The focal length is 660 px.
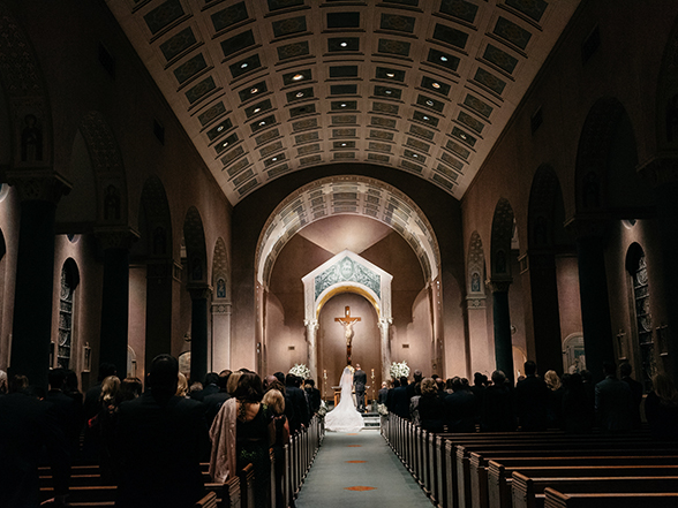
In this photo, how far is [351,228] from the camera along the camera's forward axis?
35363 mm

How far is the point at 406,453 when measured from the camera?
1282cm

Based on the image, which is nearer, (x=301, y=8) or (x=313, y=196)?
(x=301, y=8)

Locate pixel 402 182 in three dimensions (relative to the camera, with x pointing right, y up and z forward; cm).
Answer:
(264, 295, 2717)

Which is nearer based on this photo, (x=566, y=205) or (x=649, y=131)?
(x=649, y=131)

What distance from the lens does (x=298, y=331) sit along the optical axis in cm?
3496

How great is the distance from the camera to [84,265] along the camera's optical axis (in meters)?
20.8

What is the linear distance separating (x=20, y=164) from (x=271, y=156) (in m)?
14.6

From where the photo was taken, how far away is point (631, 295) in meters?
18.7

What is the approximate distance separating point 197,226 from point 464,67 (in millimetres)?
9539

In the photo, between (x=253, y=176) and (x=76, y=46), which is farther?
(x=253, y=176)

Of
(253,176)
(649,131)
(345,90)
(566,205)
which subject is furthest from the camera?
(253,176)

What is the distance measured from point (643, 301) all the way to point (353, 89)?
1069 cm

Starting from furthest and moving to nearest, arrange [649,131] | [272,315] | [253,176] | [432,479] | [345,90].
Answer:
[272,315] > [253,176] > [345,90] > [649,131] > [432,479]

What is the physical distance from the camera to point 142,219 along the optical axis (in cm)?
1967

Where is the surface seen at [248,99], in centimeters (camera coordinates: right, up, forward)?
(-273, 466, 1976)

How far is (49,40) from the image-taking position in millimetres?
10381

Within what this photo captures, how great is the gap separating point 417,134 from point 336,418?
10701mm

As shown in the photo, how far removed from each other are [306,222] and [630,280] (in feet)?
58.3

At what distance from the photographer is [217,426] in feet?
20.7

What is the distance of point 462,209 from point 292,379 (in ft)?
54.0

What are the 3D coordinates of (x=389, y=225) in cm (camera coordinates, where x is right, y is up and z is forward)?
(256, 147, 3356)

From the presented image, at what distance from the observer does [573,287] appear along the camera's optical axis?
83.0ft
